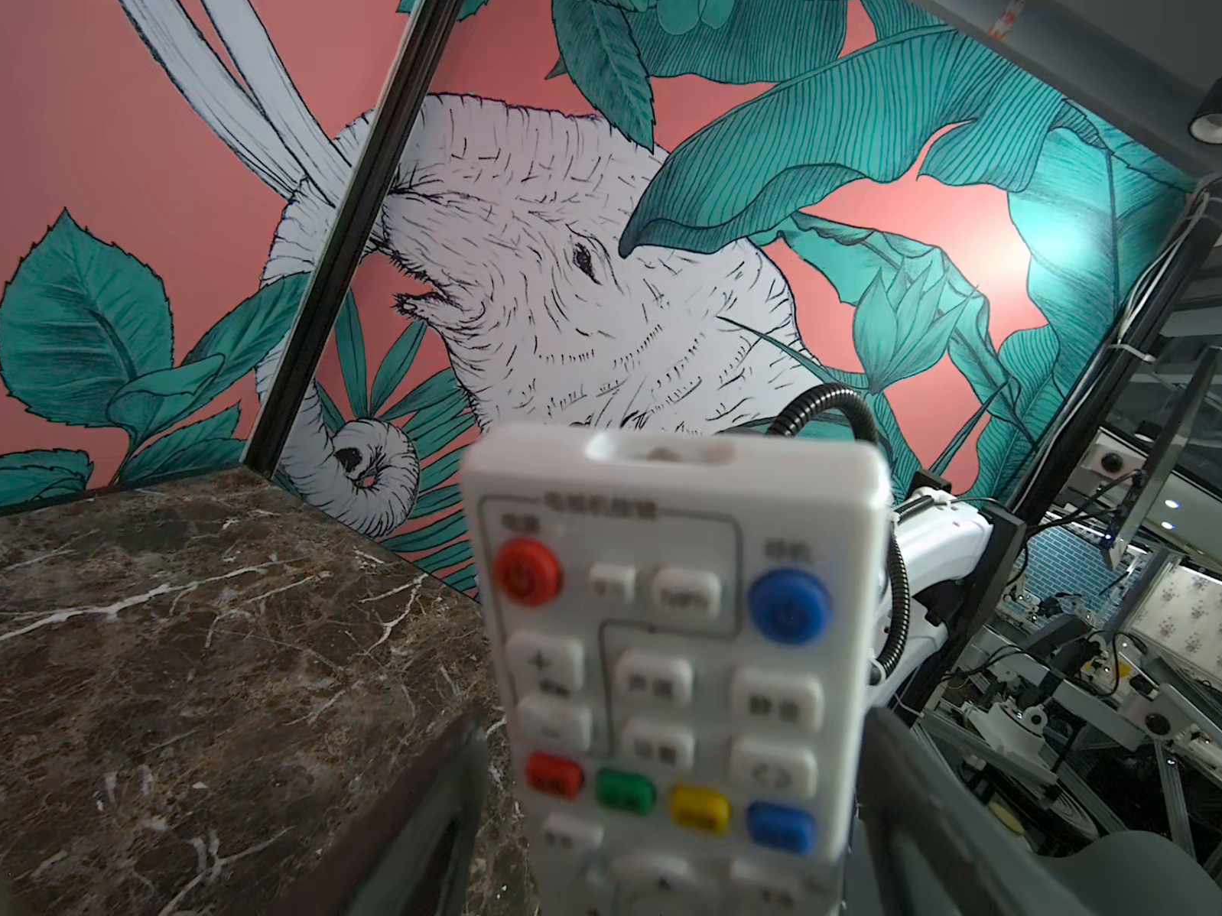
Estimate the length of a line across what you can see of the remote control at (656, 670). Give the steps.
Physical size: about 4.8 cm
Opposite edges: (496, 670), (867, 670)
Size in pixels = 867 - 496 = 371 px
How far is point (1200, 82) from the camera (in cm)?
183.9
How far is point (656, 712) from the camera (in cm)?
6.5
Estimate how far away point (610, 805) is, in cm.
7.2
